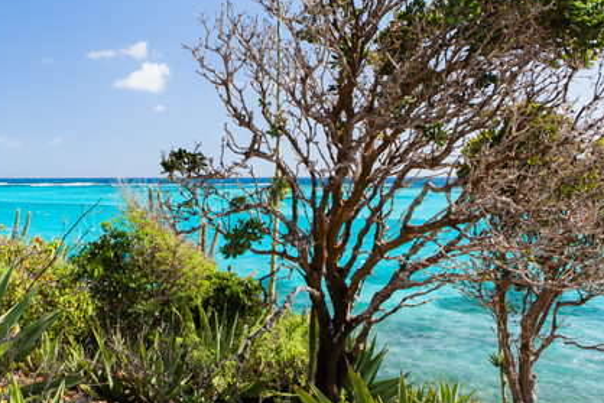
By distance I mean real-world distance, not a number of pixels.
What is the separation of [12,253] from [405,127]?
5.86 meters

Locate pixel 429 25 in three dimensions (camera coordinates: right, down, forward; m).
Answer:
(1.20, -1.69, 4.71)

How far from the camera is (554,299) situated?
6888mm

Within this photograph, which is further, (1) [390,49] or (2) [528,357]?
(2) [528,357]

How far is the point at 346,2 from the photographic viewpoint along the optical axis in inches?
186

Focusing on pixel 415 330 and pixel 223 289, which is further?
pixel 415 330

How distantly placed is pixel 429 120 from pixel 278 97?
1893mm

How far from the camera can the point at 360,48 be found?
474cm

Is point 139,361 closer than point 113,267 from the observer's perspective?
Yes

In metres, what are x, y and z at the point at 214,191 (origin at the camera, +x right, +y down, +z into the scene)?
(-0.93, -0.11, 4.97)

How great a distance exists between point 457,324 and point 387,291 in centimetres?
1360

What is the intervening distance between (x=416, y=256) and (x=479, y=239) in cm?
91

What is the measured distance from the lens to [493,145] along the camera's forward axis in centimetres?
586

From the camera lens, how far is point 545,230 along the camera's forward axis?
4.59 metres

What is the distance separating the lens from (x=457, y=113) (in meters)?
4.57

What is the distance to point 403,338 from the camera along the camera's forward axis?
15519 mm

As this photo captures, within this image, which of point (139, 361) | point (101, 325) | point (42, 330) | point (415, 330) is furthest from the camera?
point (415, 330)

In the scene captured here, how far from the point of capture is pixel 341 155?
15.9 feet

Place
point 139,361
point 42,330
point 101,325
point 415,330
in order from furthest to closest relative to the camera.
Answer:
point 415,330
point 101,325
point 139,361
point 42,330

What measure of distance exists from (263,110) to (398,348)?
11059 millimetres

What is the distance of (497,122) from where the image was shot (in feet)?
16.6

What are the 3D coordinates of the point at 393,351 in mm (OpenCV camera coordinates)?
(2409, 4069, 14045)

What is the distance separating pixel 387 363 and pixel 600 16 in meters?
10.3
